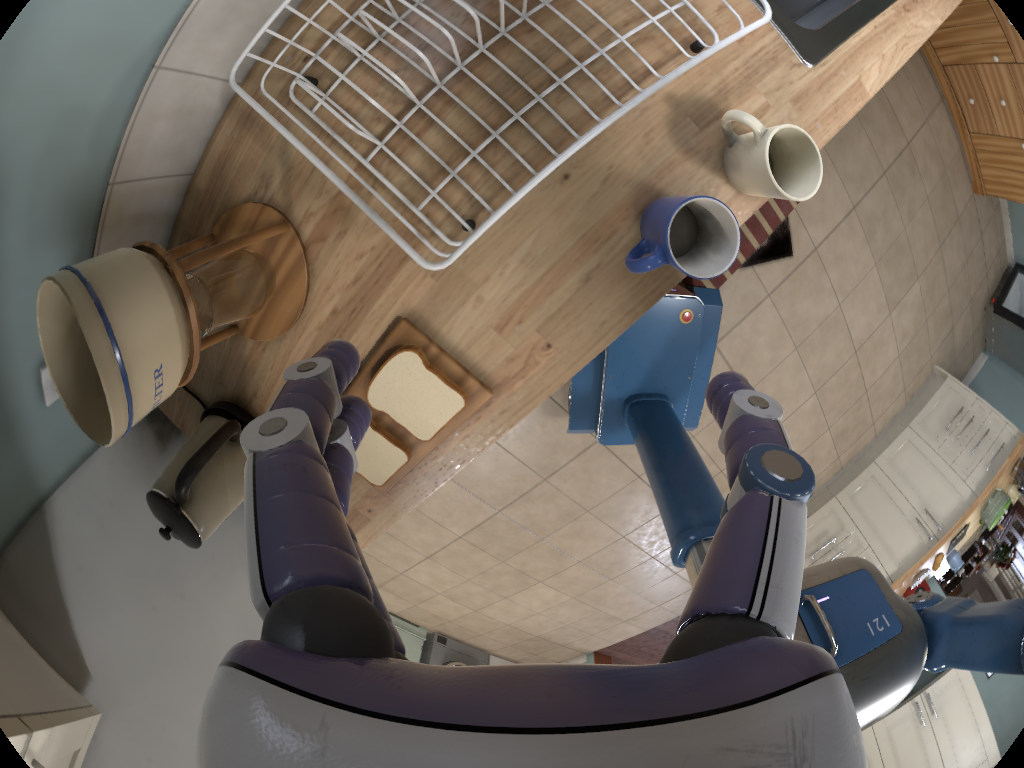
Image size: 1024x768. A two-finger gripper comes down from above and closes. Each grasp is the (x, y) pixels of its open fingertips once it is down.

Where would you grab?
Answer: [[677, 277], [680, 188]]

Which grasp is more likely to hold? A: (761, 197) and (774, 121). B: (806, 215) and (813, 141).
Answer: A

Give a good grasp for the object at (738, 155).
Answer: [[763, 199], [771, 121]]

